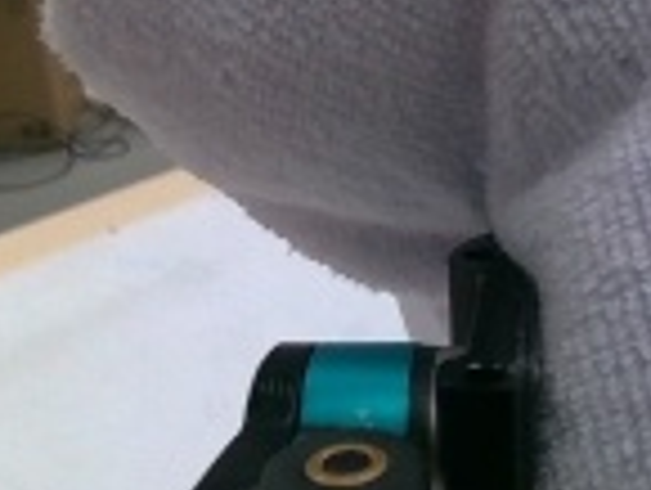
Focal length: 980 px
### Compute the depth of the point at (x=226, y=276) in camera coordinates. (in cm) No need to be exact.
44 cm

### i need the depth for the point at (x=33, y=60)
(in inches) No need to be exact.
88 in

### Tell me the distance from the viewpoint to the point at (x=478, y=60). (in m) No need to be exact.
0.08 m

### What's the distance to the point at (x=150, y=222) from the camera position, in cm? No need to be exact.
50 cm

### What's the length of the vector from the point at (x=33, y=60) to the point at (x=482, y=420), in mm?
2273 mm

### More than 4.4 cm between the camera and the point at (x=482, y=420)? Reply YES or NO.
YES

